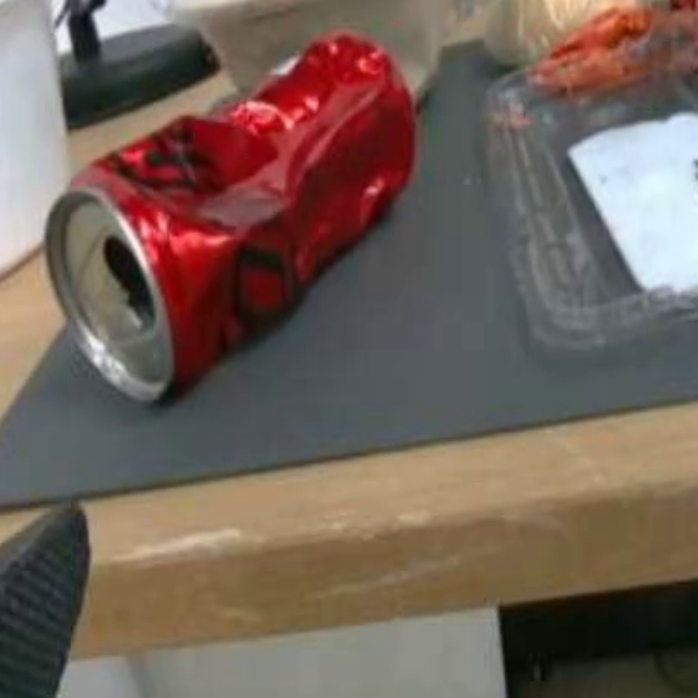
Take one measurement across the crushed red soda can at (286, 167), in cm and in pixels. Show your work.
Actual span: about 13.9 cm
Edges: (73, 327), (406, 78)
Span in the image = sqrt((406 - 73)^2 + (327 - 78)^2) = 416 px
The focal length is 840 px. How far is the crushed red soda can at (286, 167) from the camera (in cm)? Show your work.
Depth = focal length * actual span / span in the image = 840 * 13.9 / 416 = 28.1 cm
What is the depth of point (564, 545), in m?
0.20
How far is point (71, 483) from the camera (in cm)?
24.8
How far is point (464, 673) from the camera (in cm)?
109.8
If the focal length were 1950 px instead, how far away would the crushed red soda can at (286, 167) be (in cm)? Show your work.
Depth = focal length * actual span / span in the image = 1950 * 13.9 / 416 = 65.2 cm
